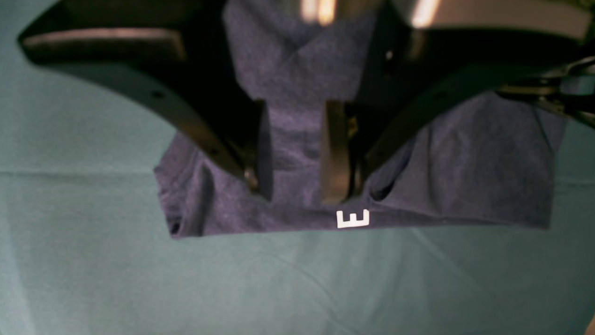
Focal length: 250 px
Q1. The spot at x=16, y=109 vs the spot at x=473, y=243: is the first one nearer the camera? True or false?
A1. True.

Q2. Out of the spot at x=519, y=322 and the table cloth at x=298, y=279, which one is the farther away? Use a full sentence.
A2. In terms of distance to the camera, between the spot at x=519, y=322 and the table cloth at x=298, y=279 the larger belongs to the spot at x=519, y=322.

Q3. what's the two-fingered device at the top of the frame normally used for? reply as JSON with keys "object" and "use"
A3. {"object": "gripper", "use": "grasping and holding objects"}

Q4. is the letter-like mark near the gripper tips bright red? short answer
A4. No, it's white

Q5. What depth would a depth sensor at the camera report for the spot at x=545, y=271? Use a full sentence.
A5. The camera depth at the spot at x=545, y=271 is 38.9 cm.

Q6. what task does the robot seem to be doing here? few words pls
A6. Handling or folding a dark cloth

